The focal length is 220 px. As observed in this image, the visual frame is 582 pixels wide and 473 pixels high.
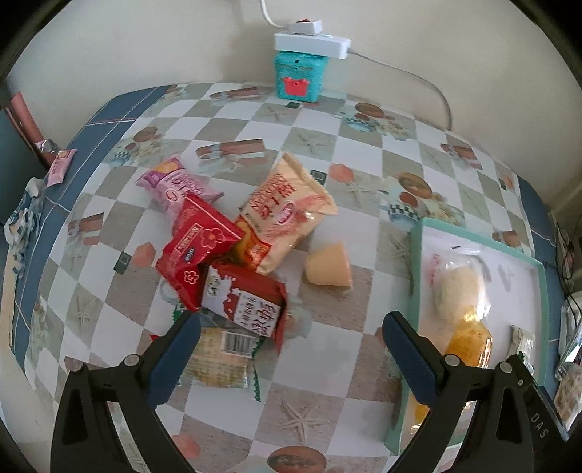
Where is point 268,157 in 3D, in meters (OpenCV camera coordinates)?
(-0.026, -0.115, 0.260)

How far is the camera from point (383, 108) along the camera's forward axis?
1.057 feet

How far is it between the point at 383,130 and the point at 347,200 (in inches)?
6.78

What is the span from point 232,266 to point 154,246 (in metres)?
0.111

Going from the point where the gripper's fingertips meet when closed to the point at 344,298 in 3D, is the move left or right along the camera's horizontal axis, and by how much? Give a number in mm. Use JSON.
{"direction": "right", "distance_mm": 50}

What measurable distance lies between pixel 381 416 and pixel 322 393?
64 mm

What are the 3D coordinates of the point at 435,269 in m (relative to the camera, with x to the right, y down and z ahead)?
(0.148, 0.020, 0.192)

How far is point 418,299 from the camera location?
0.167 metres

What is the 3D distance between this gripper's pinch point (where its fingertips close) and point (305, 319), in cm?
6.3

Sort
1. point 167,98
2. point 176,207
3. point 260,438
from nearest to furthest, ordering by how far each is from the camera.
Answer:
point 260,438 → point 176,207 → point 167,98

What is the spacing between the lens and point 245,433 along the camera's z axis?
0.143 metres

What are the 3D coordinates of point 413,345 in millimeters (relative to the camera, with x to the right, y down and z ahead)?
(51, 39, 77)

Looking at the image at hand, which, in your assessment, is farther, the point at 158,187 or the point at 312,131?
the point at 312,131

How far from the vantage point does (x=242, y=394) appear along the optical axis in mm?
158

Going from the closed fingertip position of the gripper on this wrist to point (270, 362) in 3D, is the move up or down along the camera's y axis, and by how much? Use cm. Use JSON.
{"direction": "down", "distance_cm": 6.0}

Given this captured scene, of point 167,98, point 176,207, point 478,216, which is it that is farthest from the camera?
point 167,98

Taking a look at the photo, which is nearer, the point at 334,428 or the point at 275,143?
the point at 334,428

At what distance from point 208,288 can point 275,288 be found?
0.053 metres

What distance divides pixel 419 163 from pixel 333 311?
0.249 meters

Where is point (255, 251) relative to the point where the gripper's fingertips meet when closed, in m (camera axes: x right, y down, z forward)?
(-0.027, -0.033, 0.042)

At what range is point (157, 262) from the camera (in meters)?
0.199

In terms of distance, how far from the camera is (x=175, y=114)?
308mm

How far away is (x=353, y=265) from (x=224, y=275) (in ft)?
0.392

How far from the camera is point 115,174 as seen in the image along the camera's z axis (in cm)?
25.2

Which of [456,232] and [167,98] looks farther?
[167,98]

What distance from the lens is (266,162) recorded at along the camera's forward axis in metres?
0.256

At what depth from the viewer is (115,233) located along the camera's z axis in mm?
213
